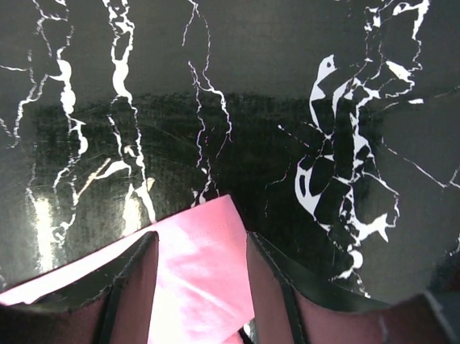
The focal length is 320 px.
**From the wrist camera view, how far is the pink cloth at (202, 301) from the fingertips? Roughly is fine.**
roughly 4 cm

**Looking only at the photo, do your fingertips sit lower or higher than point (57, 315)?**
higher

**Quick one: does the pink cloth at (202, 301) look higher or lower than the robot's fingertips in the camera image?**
lower

